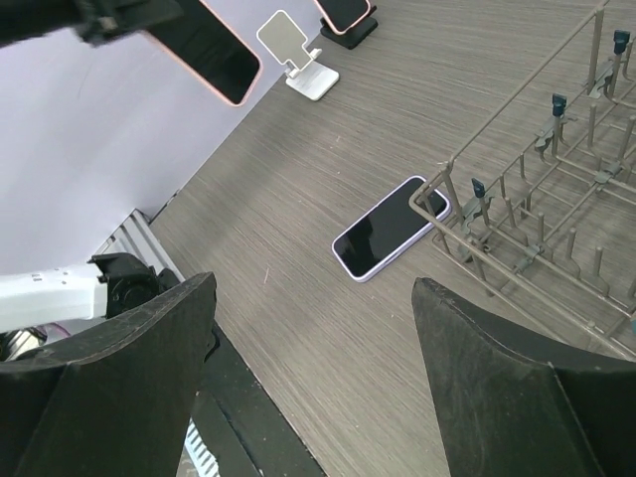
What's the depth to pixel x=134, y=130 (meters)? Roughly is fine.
0.73 m

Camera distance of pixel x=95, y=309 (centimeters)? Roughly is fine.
48 cm

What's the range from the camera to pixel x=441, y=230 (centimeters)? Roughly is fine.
29 cm

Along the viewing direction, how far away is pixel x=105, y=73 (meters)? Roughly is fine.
0.65 m

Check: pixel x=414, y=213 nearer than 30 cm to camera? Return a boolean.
False

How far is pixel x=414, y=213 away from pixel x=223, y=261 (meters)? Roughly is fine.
0.31 m

